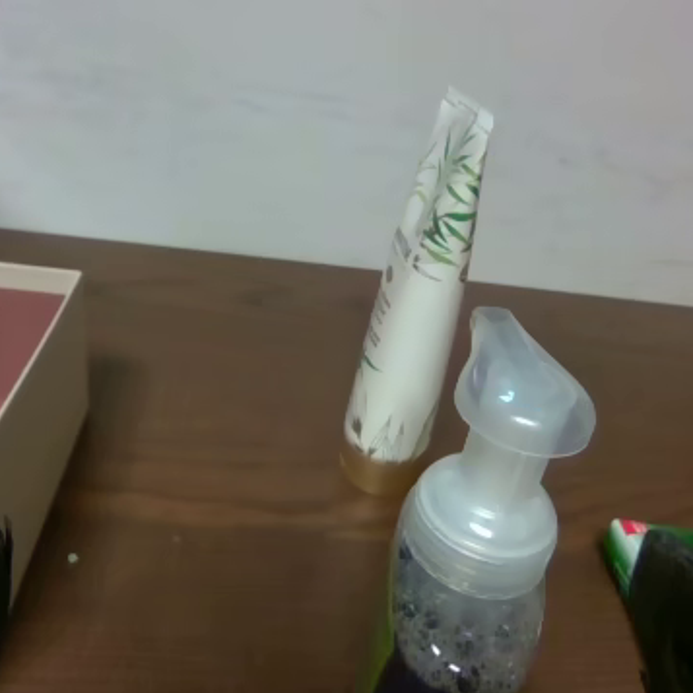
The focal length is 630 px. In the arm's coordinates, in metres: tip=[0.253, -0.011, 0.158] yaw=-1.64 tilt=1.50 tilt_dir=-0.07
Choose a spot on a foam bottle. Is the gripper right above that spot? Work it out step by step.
Foam bottle: pixel (482, 544)
Where the gripper would land: below the image
Gap right in the image ≈ 0.047 m
Gap up in the image ≈ 0.053 m
Image right, in the arm's axes = (cos(yaw), sin(yaw)) = (cos(-1.64), sin(-1.64)) = (-0.069, -0.998)
Image up, in the arm's axes = (-sin(yaw), cos(yaw)) = (0.998, -0.069)
Move = gap right · image right + gap up · image up = 0.047 · (-0.069, -0.998) + 0.053 · (0.998, -0.069) = (0.050, -0.051) m
Target = tip + move = (0.253, -0.011) + (0.050, -0.051) = (0.303, -0.062) m
Length of the move = √(0.050² + (-0.051)²) = 0.071 m
Lined up (within 0.02 m)? 0.071 ≥ 0.02, so no
